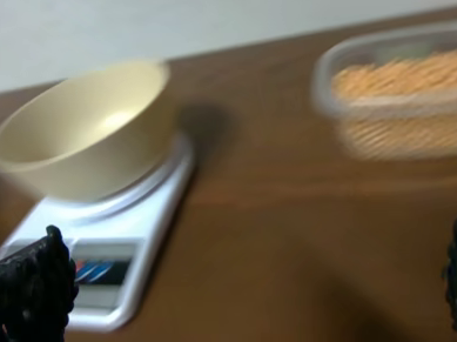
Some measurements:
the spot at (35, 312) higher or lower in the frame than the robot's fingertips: Lower
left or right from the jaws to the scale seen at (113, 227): Left
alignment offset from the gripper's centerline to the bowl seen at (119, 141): Left: 102mm and down: 56mm
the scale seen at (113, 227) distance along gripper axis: 187mm
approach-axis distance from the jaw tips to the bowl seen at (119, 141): 185mm
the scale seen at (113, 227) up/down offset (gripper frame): Down: 139mm
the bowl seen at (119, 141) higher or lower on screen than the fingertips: Higher
